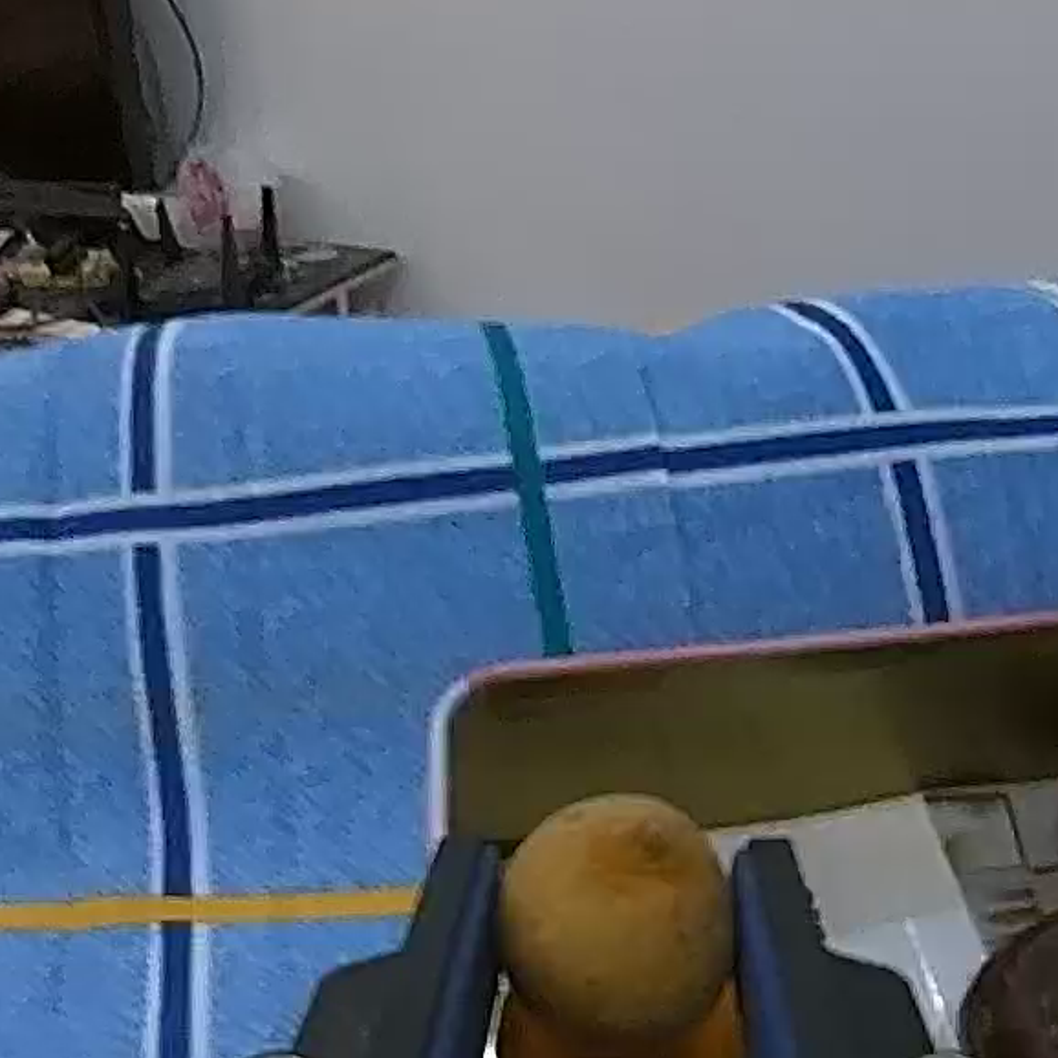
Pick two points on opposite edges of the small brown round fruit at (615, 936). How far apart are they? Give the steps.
Real span ≈ 2.6 cm
Edges: (615, 797), (615, 1051)
Span in the image = 1051 − 797 = 254 px
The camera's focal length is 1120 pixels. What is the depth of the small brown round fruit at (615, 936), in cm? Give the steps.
Distance from the camera = focal length × real span ÷ span in the image = 1120 × 2.6 ÷ 254 = 11.5 cm
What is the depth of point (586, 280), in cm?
135.8
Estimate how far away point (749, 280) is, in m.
1.255
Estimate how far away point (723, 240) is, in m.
1.242
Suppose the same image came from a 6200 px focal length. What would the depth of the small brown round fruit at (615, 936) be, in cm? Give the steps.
Distance from the camera = focal length × real span ÷ span in the image = 6200 × 2.6 ÷ 254 = 63.5 cm
